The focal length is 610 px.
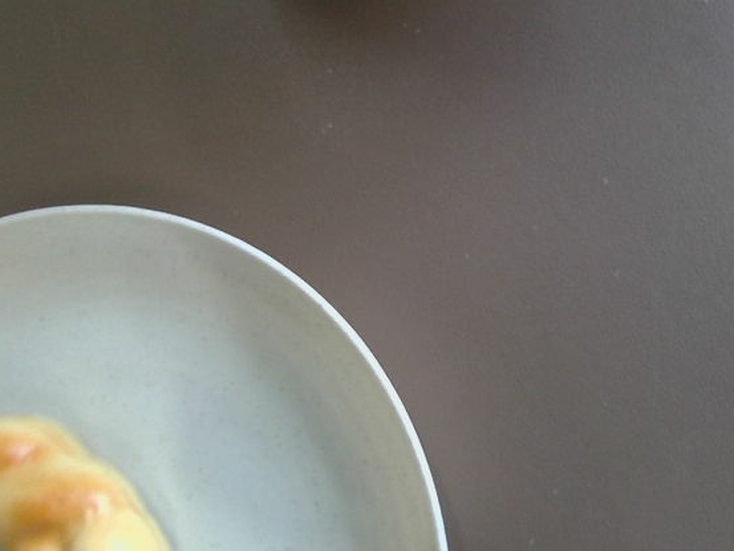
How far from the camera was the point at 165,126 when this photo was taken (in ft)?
0.629

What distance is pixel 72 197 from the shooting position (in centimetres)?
19.9

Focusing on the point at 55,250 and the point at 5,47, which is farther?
the point at 5,47

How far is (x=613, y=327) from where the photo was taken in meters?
0.159

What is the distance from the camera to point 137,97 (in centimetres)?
19.5

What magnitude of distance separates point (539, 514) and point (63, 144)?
0.182 metres

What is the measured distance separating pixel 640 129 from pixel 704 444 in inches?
3.25

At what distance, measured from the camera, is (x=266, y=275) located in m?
0.166

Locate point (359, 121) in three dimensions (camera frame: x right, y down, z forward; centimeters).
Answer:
(-0.2, -4.5, 17.7)

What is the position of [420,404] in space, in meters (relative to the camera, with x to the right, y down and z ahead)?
(0.015, 0.035, 0.170)

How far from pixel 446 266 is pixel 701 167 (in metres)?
0.071

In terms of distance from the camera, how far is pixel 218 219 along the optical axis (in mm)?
186

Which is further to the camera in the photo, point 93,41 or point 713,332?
point 93,41

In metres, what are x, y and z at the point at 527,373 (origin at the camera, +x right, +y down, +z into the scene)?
(0.043, 0.026, 0.163)

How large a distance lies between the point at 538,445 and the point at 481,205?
66mm

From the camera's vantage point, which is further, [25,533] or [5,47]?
[5,47]

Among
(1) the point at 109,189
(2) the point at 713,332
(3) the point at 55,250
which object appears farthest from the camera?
(1) the point at 109,189

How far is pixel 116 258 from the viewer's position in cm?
17.2

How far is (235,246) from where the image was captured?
0.166 metres

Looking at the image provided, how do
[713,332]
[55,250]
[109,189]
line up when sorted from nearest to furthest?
[713,332] → [55,250] → [109,189]

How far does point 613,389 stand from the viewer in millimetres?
158

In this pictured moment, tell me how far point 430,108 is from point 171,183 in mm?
82

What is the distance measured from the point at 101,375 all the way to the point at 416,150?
109 millimetres
